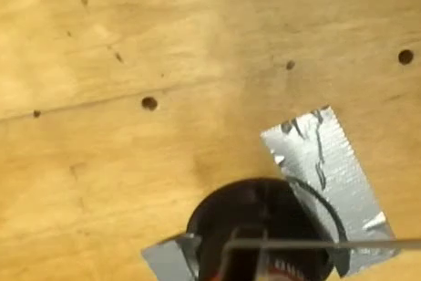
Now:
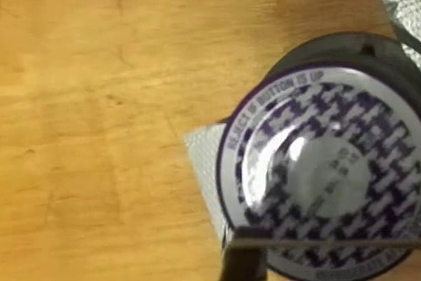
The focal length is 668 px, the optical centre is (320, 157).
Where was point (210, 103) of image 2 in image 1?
[156, 229]
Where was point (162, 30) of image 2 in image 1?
[110, 186]
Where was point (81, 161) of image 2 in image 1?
[66, 272]
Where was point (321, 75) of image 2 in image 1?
out of view
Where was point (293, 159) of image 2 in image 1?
out of view
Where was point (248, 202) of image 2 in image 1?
out of view
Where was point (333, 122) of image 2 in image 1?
out of view
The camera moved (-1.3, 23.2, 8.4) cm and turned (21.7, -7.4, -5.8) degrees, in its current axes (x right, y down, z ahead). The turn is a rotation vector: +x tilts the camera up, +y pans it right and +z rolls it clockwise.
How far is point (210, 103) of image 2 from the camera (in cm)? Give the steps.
Same point in image 1: (156, 229)
Lens distortion: small
Without the rotation = (156, 229) rotated by (-21.7, 7.4, 5.8) degrees = (212, 489)
Shift in y = 489 - 103 = 386 px
Pixels from centre = 489 - 157 = 332 px
Depth = (focal length * move down - pixels from centre * move ahead) / shift = (668 * 23.2 - 332 * 8.4) / 386 = (15497.6 - 2788.8) / 386 = 12708.8 / 386 = 32.9 cm
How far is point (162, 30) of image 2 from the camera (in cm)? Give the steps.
Same point in image 1: (110, 186)
Lens distortion: small
Without the rotation = (110, 186) rotated by (-21.7, 7.4, 5.8) degrees = (173, 432)
Shift in y = 432 - 30 = 402 px
Pixels from centre = 432 - 157 = 275 px
Depth = (focal length * move down - pixels from centre * move ahead) / shift = (668 * 23.2 - 275 * 8.4) / 402 = (15497.6 - 2310) / 402 = 13187.6 / 402 = 32.8 cm
